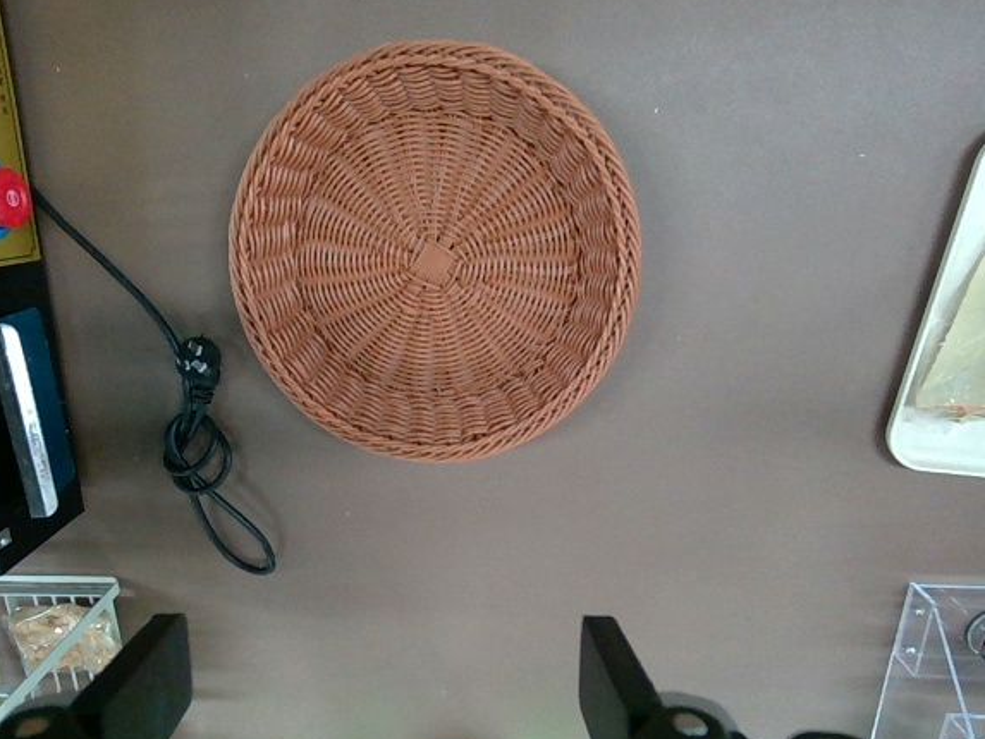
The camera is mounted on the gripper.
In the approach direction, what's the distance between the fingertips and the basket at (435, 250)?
36.6 cm.
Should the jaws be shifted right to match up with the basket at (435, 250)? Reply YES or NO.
YES.
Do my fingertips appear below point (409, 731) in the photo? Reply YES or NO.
NO.
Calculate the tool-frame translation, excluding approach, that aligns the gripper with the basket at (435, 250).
Right 1.1 cm; up 11.7 cm.
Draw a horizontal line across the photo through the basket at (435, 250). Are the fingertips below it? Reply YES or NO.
YES.
